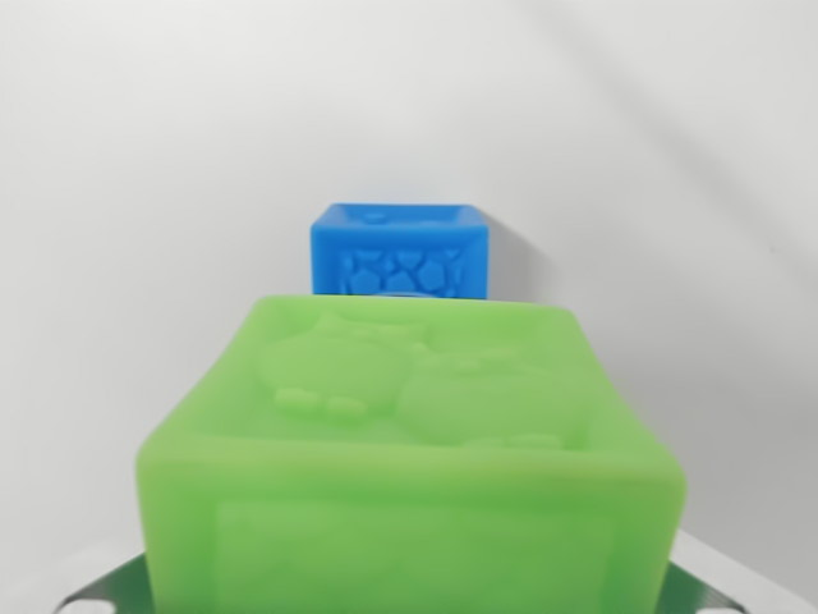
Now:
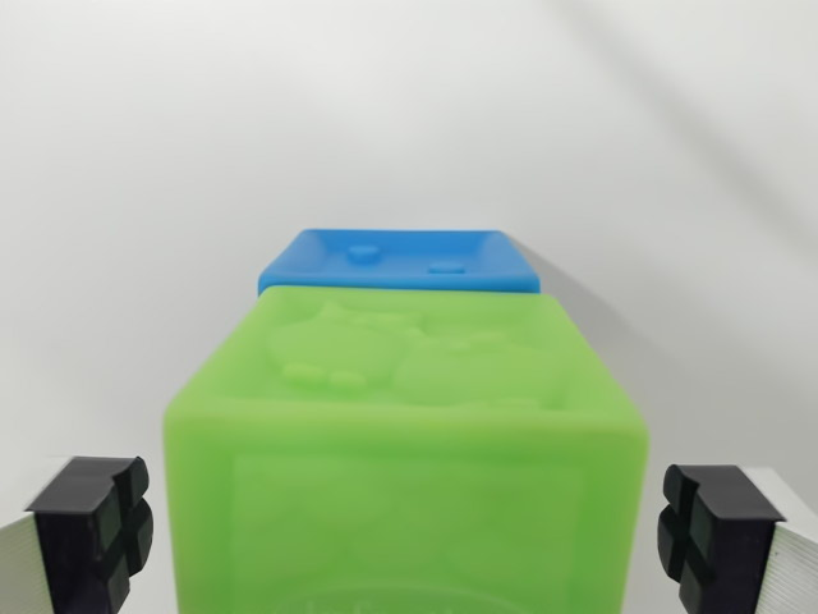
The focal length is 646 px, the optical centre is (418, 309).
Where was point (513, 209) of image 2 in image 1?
[480, 188]
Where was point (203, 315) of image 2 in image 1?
[261, 265]
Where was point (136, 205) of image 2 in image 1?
[215, 186]
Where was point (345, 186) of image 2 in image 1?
[362, 172]
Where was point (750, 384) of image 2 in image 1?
[654, 316]
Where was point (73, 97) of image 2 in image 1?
[173, 111]
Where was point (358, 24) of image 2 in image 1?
[371, 61]
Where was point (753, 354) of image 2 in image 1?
[655, 294]
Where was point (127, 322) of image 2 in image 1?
[206, 271]
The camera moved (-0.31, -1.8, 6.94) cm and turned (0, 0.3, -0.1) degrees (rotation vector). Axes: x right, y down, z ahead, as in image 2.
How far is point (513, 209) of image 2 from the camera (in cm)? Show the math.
Match in image 1: (480, 188)
Lens distortion: small
With the camera's turn undone = (480, 188) rotated by (0, -0.3, 0.1) degrees = (477, 188)
Parallax in x = 477 - 513 = -36 px
Pixels from centre = 477 - 418 = 59 px
Depth = (focal length × move right - pixels from centre × move ahead) / parallax = (646 × (-0.31) - 59 × 6.94) / (-36) = (-200.26 - 409.46) / (-36) = -609.72 / (-36) = 16.9 cm
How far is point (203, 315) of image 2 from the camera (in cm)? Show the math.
Match in image 1: (261, 265)
Lens distortion: small
With the camera's turn undone = (261, 265) rotated by (0, -0.3, 0.1) degrees = (257, 265)
Parallax in x = 257 - 203 = 54 px
Pixels from centre = 257 - 418 = -161 px
Depth = (focal length × move right - pixels from centre × move ahead) / parallax = (646 × (-0.31) - (-161) × 6.94) / 54 = (-200.26 - (-1117.34)) / 54 = 917.08 / 54 = 17.0 cm
